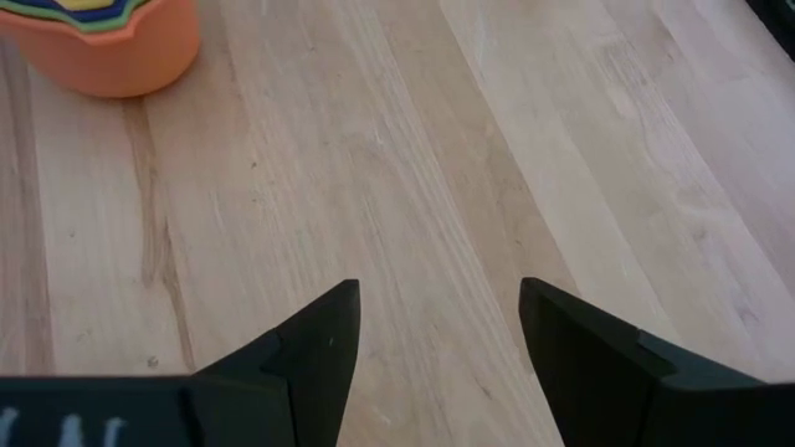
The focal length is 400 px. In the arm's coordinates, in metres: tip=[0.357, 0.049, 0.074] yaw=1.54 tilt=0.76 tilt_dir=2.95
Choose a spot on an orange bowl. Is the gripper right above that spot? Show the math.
Orange bowl: at (122, 62)
Where the gripper would land: (395, 331)
Offset right in the picture ~ -0.123 m
Offset up in the picture ~ 0.103 m
Picture right, in the arm's axes = (cos(yaw), sin(yaw)) = (cos(1.54), sin(1.54)) = (0.031, 1.000)
Picture up, in the arm's axes = (-sin(yaw), cos(yaw)) = (-1.000, 0.031)
Move = offset right * picture right + offset up * picture up = -0.123 * (0.031, 1.000) + 0.103 * (-1.000, 0.031) = (-0.107, -0.120) m
Goal = tip + move = (0.357, 0.049) + (-0.107, -0.120) = (0.250, -0.071) m
Length of the move = sqrt((-0.107)**2 + (-0.120)**2) = 0.161 m
Lined up (within 0.02 m)? 0.161 >= 0.02, so no
